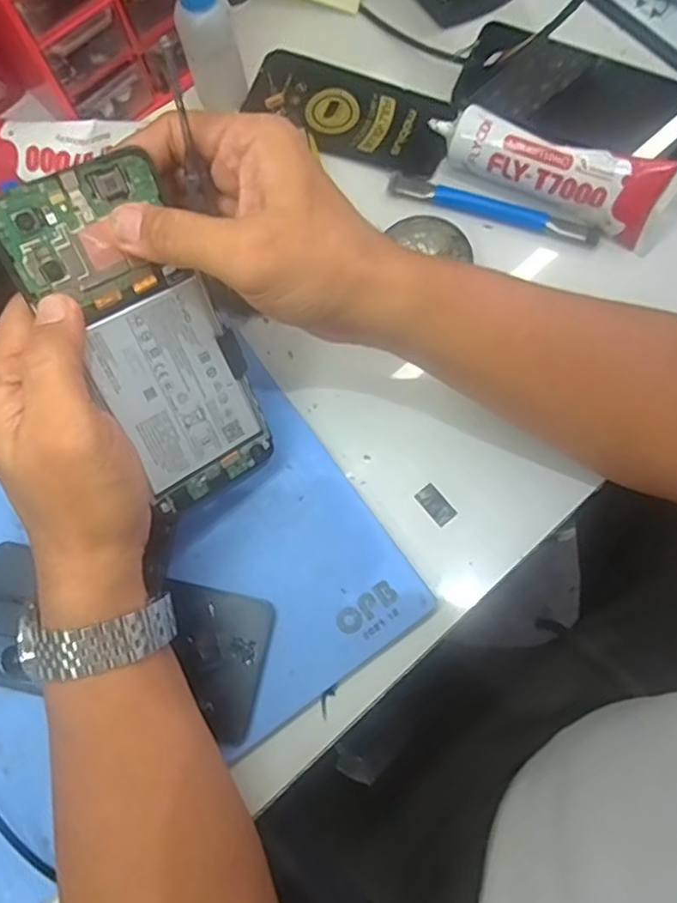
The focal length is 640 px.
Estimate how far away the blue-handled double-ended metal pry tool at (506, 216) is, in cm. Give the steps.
Opposite edges: (389, 182), (599, 239)
Real size across the view ≈ 14.1 cm
Apparent size = √((599 − 389)² + (239 − 182)²) = 218 px
Distance from the camera = focal length × real size / apparent size = 640 × 14.1 / 218 = 41.4 cm
